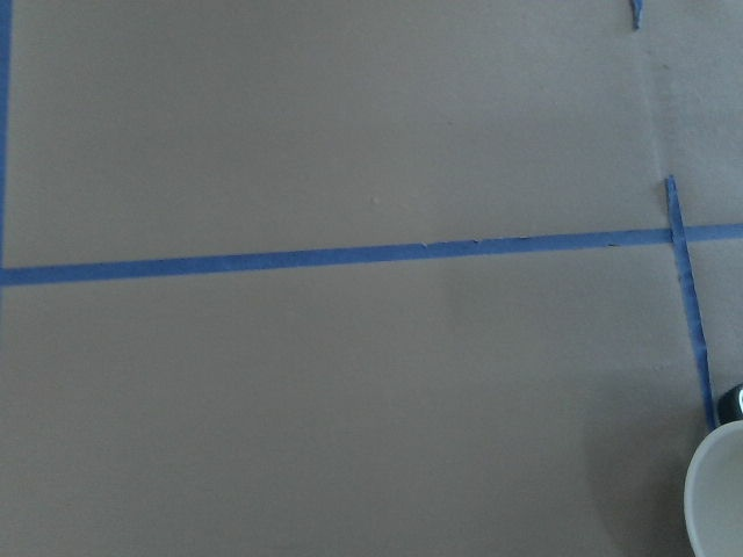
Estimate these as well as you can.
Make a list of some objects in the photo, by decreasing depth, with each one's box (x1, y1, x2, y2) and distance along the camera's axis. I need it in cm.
- blue tape: [685, 224, 743, 243]; 34.8 cm
- blue tape: [666, 175, 719, 431]; 34.7 cm
- blue tape: [0, 229, 670, 287]; 31.3 cm
- blue tape: [0, 0, 12, 268]; 30.6 cm
- white bowl: [684, 421, 743, 557]; 30.6 cm

